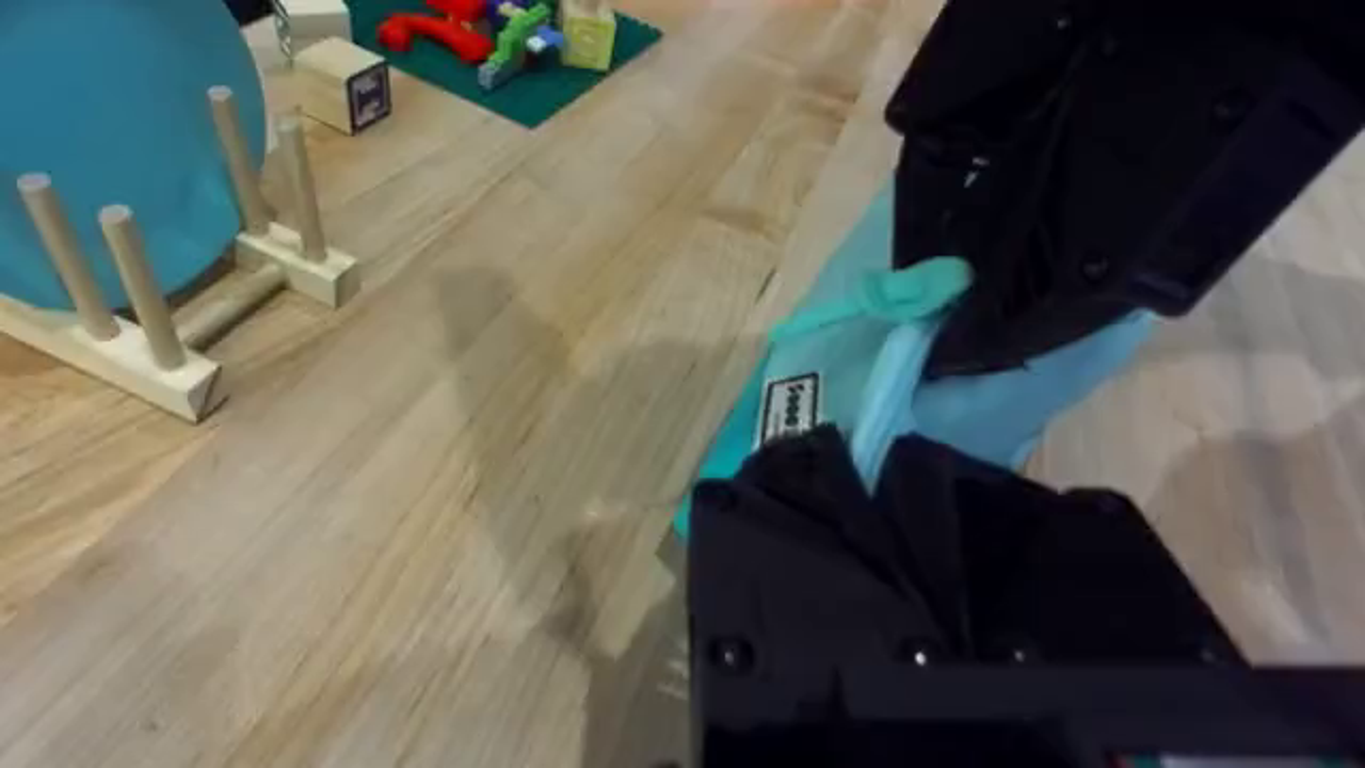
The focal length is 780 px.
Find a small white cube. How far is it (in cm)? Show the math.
Position in the image: (344, 88)
Edge pixels: (342, 131), (346, 41)
Span in pixels = √((346 - 342)² + (131 - 41)²) = 90 px
Actual span ≈ 4.2 cm
Distance from the camera = focal length × actual span / span in pixels = 780 × 4.2 / 90 = 36.4 cm
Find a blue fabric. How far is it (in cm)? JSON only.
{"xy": [800, 406], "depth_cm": 22.1}
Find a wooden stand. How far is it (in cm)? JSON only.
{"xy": [143, 284], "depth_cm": 22.0}
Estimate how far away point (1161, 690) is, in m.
0.09
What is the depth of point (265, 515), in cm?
23.6
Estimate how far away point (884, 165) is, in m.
0.46
